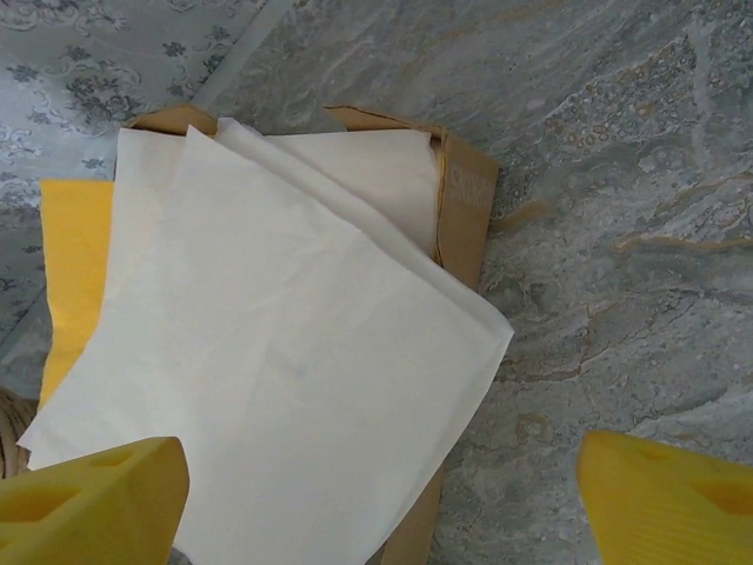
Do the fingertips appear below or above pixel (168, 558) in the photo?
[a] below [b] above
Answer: b
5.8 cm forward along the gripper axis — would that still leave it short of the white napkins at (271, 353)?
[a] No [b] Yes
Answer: b
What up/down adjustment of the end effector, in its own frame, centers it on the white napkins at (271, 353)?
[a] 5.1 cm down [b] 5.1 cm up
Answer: a
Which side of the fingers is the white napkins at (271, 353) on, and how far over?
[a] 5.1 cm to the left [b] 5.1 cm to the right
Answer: a
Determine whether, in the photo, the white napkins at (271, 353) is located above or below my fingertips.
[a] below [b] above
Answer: b
